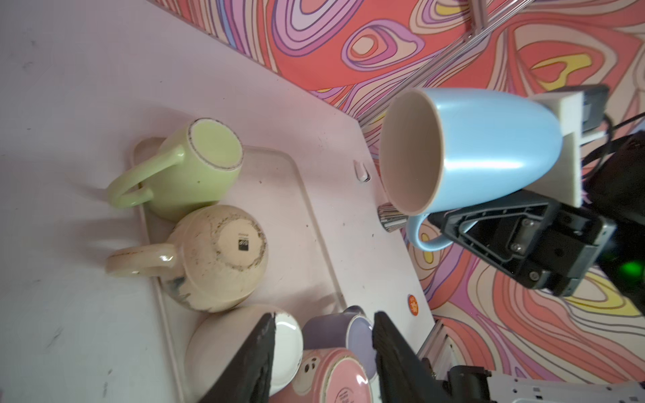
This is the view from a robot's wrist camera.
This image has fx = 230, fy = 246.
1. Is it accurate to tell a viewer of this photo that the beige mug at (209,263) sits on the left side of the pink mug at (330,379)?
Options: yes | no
yes
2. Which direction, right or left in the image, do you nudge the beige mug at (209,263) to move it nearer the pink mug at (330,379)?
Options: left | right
right
